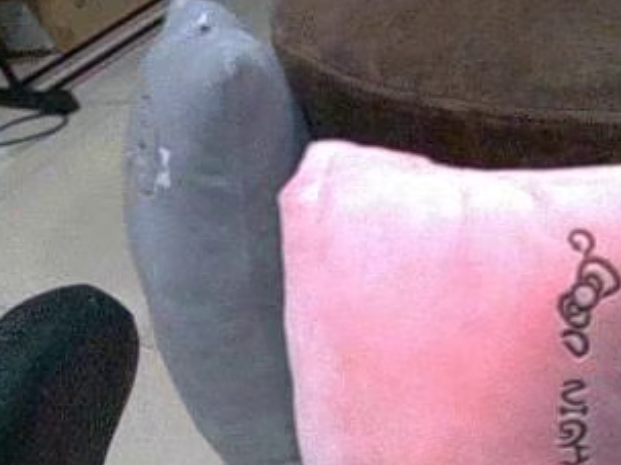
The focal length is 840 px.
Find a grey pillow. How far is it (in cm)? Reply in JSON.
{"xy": [216, 138], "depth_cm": 54.6}
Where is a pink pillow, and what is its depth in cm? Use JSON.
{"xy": [474, 312], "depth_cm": 41.5}
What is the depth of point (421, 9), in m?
0.505
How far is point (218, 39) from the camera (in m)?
0.572
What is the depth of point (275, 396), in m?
0.655
